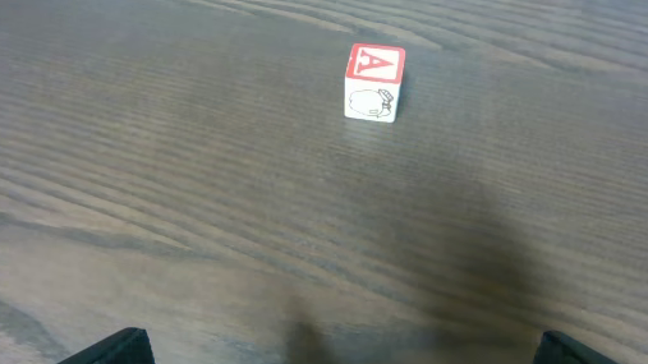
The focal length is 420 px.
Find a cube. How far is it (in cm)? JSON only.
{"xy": [375, 74], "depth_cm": 22.4}
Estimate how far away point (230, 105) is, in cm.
25.4
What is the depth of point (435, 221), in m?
0.212
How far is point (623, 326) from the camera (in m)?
0.184
